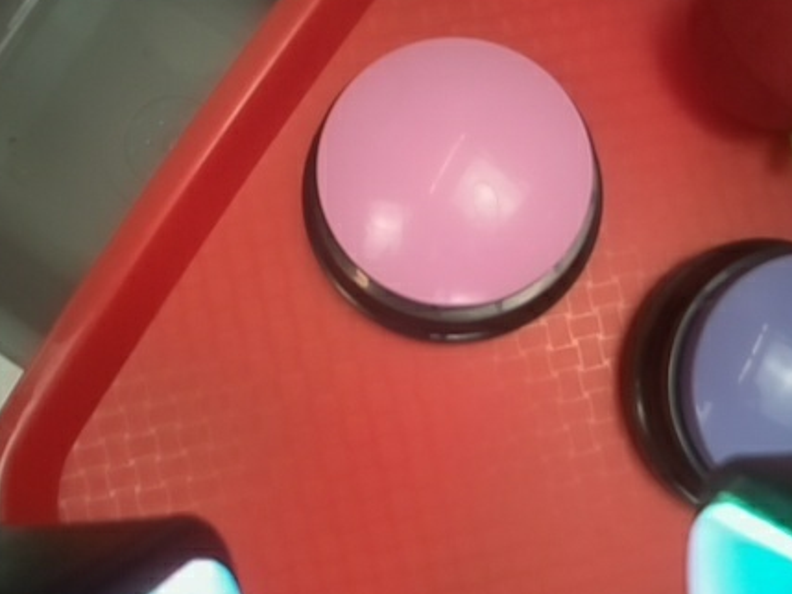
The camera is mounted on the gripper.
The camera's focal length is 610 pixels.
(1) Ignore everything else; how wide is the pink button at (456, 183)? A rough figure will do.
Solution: 7 cm
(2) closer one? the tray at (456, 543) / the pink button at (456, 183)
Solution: the pink button
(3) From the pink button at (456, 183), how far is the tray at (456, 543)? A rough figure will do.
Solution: 11 cm
